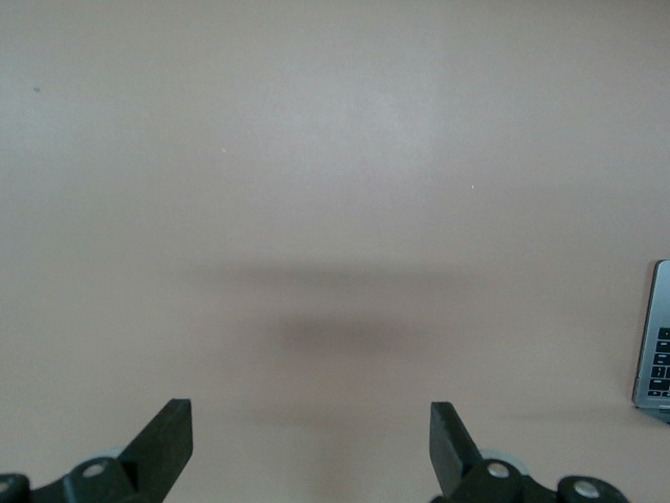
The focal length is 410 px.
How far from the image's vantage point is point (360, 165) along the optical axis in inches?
20.77

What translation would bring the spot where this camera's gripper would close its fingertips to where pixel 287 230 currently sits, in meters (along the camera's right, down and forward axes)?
(-0.058, -0.097, 0.382)

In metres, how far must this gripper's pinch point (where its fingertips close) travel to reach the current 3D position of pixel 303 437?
0.480

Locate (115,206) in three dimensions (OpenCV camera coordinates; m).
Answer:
(-0.304, -0.067, 0.551)

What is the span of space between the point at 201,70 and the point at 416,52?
10.74 inches

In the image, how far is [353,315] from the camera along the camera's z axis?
0.562m

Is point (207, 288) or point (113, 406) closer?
point (207, 288)

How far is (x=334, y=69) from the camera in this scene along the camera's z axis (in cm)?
50.9

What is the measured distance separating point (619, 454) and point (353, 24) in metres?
0.694

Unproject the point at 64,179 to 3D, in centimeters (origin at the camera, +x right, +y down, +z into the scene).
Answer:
(-37.3, -10.4, 54.8)

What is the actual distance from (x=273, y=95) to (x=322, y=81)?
0.065 m

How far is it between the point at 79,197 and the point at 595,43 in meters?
0.695

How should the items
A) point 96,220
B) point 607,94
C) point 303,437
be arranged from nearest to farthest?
point 607,94 → point 96,220 → point 303,437

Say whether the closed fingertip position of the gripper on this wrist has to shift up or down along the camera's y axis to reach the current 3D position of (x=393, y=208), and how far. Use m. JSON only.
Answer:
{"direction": "up", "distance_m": 0.125}

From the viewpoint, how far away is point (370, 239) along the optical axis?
0.543 m

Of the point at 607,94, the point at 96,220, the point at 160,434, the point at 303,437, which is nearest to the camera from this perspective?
the point at 160,434

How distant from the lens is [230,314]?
1.869ft

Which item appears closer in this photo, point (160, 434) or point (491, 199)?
point (160, 434)

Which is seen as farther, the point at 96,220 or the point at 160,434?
the point at 96,220

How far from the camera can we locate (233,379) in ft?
1.922

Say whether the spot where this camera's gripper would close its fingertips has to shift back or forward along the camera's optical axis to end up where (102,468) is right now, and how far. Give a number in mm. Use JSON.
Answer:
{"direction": "back", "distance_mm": 61}

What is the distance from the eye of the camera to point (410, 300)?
0.555 meters

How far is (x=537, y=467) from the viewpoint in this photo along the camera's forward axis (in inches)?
23.14

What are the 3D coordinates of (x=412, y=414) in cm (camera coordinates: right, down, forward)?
(10.8, 22.8, 58.2)

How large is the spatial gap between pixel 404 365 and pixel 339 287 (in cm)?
14.4

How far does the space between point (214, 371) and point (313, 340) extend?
15.4cm

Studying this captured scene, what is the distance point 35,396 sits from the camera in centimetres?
60.5
